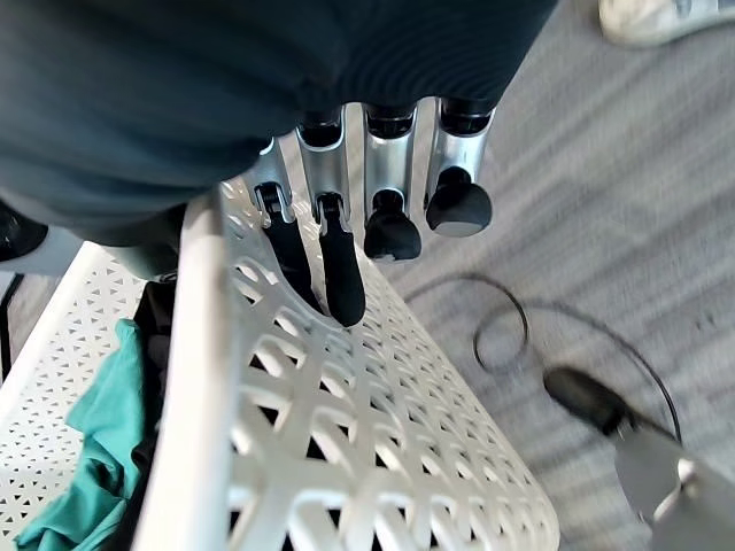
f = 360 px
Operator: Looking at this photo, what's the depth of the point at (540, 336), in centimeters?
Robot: About 66.2 cm
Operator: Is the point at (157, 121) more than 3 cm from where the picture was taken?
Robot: Yes
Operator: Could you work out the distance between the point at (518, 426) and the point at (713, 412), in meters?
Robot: About 0.280 m
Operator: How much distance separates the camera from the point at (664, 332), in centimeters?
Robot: About 56.8 cm
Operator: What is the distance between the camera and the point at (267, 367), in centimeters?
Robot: About 8.5 cm
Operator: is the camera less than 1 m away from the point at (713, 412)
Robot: Yes
